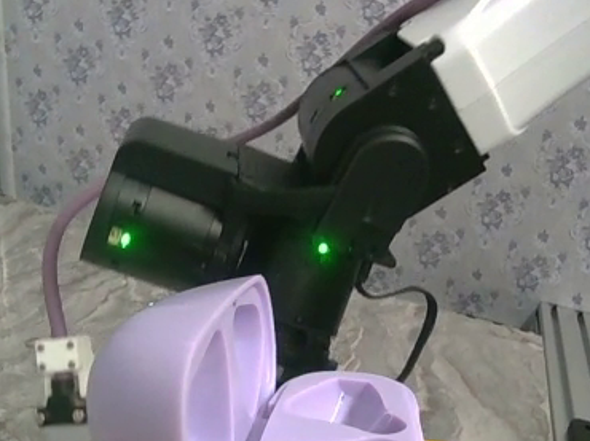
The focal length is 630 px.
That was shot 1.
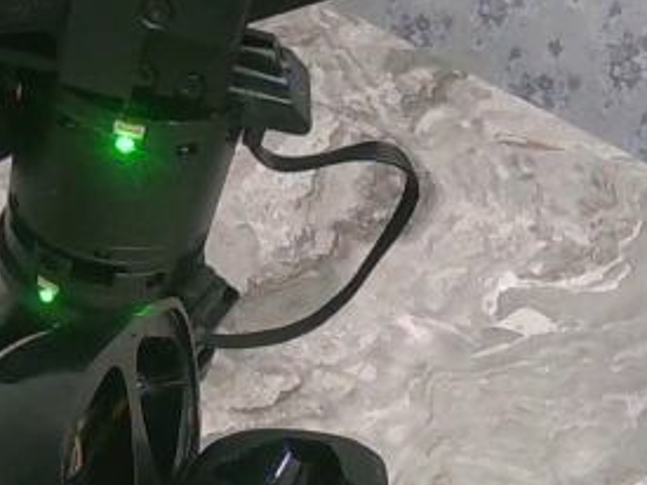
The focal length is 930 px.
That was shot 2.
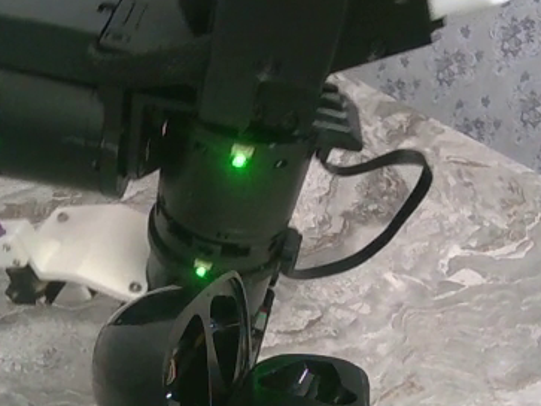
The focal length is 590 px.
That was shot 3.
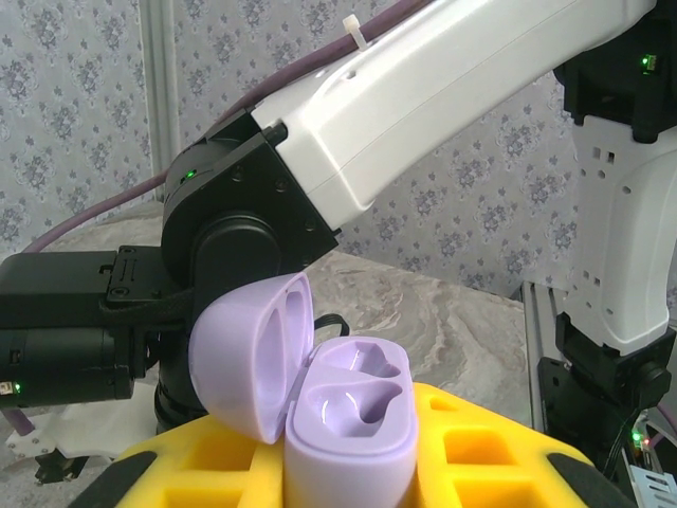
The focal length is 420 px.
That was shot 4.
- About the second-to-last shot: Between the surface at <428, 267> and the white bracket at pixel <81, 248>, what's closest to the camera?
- The white bracket at pixel <81, 248>
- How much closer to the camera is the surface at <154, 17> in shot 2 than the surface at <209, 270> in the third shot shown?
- 5.8cm
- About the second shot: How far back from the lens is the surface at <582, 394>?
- 48.0cm
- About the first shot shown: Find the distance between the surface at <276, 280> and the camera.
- 28.4cm
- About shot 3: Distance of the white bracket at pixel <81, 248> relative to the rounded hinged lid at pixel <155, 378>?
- 22.4cm
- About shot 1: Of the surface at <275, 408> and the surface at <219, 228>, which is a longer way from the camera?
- The surface at <219, 228>
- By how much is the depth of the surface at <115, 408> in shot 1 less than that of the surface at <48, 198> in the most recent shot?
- 58.8cm
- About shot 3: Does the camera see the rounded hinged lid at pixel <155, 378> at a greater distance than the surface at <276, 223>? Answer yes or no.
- No
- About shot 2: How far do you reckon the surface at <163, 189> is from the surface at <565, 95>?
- 60.7cm
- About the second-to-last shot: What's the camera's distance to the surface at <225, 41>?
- 16.3cm
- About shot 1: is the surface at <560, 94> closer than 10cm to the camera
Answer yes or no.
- No
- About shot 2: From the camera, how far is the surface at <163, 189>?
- 22.3cm
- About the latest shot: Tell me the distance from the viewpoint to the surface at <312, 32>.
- 67.4cm
